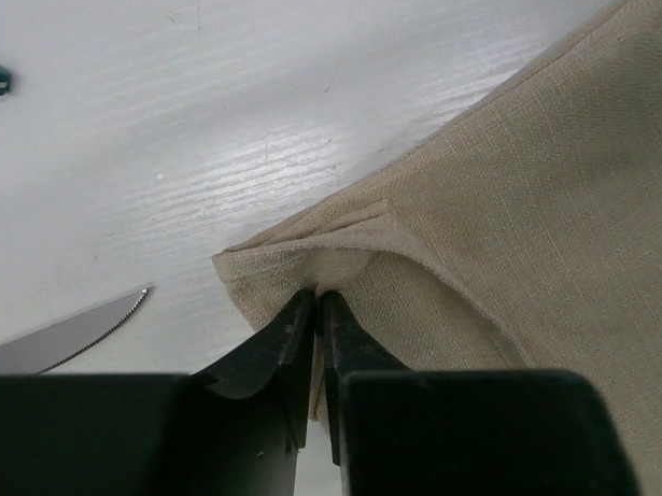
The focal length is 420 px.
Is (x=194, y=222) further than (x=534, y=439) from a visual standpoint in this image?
Yes

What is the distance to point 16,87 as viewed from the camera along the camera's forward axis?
0.505 ft

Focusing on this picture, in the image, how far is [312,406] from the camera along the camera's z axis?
0.156 meters

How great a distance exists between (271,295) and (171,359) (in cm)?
5.3

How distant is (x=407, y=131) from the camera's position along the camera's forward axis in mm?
143

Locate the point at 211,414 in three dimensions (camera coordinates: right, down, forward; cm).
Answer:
(-1.2, 1.7, 4.3)

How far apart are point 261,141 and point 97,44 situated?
6.7 centimetres

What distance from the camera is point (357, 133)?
0.145 meters

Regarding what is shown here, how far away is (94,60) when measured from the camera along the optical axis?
149 millimetres

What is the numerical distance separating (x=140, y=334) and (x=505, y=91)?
0.161 m

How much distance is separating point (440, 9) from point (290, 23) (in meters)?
0.049

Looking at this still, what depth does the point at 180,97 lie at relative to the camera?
149mm

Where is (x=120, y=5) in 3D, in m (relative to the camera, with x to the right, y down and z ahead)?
(-0.072, -0.083, 0.145)

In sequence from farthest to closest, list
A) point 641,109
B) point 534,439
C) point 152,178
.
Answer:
point 152,178
point 641,109
point 534,439

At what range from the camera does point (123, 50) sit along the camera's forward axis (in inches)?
5.81

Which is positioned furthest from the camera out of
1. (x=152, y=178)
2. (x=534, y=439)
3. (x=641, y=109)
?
(x=152, y=178)

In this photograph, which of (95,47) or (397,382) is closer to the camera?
(397,382)

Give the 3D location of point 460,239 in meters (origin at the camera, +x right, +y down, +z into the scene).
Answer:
(0.045, -0.003, 0.145)

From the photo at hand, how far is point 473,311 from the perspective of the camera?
0.149 m

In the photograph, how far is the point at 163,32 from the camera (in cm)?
14.5

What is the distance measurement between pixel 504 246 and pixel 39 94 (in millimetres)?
175

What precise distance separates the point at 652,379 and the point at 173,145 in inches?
7.54
